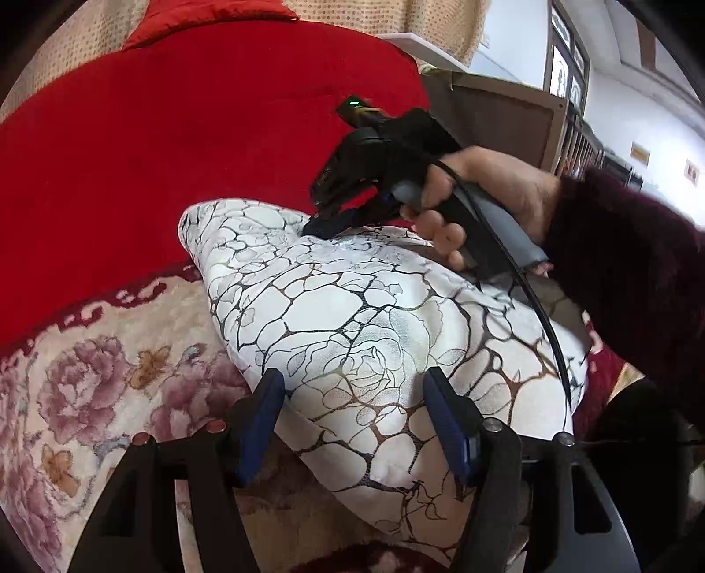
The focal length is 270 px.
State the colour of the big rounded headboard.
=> Bright red
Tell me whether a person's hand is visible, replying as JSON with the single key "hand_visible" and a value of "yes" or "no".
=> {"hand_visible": "yes"}
Please tell me the depth of the spot at pixel x=353, y=309 as seen from the camera. Report lengths in m.
=> 0.141
Range to the spot at x=408, y=448 in m?
=> 0.097
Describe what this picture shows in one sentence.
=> A hand in a dark maroon sleeve holds a black gripper device against a white pillow-like item with a pebble pattern, on a bed with a floral cover and a red headboard, while another gripper's two fingers reach in from the bottom edge.
What depth does the camera see the spot at pixel x=176, y=132 at in m?
=> 0.330
